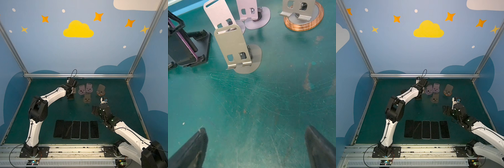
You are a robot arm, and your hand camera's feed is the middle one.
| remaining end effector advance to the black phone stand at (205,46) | 11.6 in. |
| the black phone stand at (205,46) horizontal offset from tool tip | 6.0 in to the left. |
